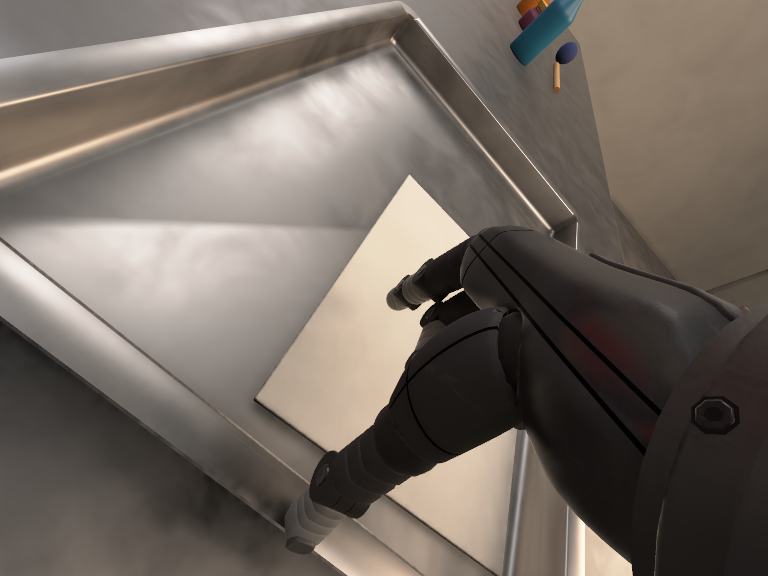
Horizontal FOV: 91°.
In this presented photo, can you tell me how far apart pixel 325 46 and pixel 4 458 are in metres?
0.294

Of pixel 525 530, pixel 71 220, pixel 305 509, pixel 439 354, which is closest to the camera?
pixel 439 354

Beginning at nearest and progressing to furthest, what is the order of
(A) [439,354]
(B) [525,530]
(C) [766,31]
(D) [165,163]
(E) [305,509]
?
(A) [439,354] < (E) [305,509] < (D) [165,163] < (B) [525,530] < (C) [766,31]

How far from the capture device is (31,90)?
0.405 feet

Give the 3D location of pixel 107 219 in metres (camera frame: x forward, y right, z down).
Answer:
(0.153, -0.112, -0.028)

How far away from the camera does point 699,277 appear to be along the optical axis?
184.88 inches

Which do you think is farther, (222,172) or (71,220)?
(222,172)

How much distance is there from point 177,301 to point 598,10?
4.559 m

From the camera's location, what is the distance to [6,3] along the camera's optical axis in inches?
6.73

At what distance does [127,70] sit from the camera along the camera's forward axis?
14.9cm

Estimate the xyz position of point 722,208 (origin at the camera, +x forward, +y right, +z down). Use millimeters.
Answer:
(4117, 3678, -864)

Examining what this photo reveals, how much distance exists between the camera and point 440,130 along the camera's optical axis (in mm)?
392

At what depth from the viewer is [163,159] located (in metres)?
0.180

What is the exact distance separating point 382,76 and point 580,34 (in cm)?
427.3

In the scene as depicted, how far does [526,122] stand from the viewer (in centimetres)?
64.3

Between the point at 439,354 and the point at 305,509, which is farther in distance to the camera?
the point at 305,509

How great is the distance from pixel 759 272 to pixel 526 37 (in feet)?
18.085

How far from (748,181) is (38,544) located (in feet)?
18.047

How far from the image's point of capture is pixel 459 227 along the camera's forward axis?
0.324 meters

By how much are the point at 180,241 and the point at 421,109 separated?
299mm

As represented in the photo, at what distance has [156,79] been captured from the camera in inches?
6.41

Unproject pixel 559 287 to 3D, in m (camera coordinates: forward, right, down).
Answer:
(0.071, 0.033, 0.000)

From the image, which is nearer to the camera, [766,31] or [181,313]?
[181,313]
